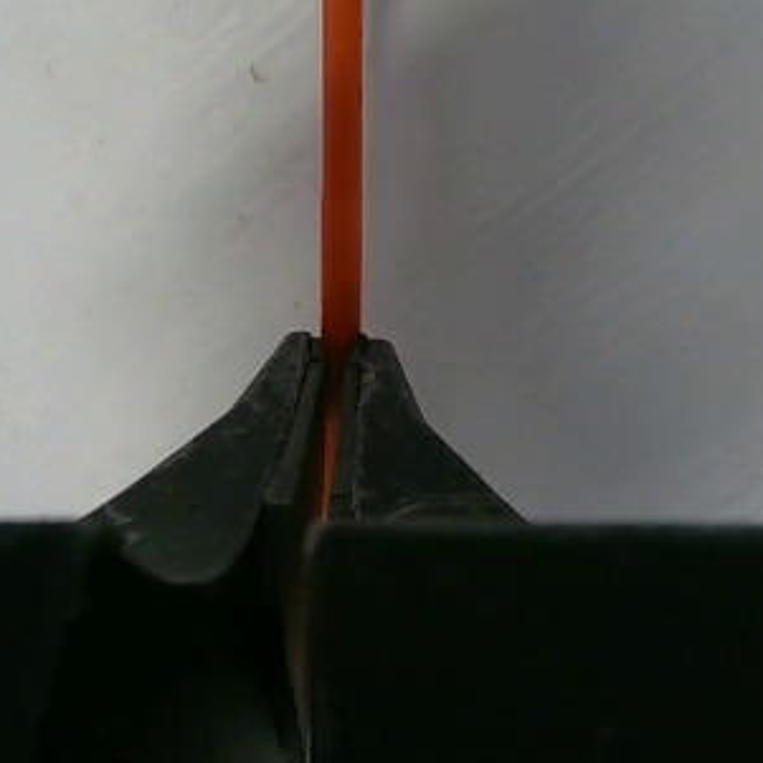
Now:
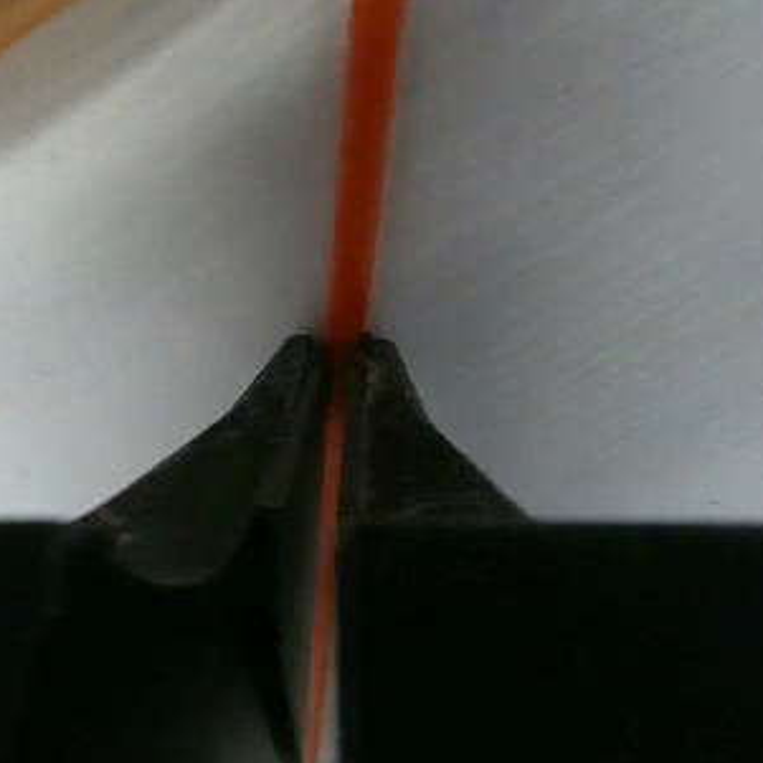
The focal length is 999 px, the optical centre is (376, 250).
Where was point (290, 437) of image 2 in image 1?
on the gripper
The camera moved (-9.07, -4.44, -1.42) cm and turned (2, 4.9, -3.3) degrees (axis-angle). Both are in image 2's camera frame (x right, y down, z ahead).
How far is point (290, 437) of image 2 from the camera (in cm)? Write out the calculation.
Same point in image 1: it moves with the camera, so can't triangulate
Depth by eye ≈ 10.4 cm
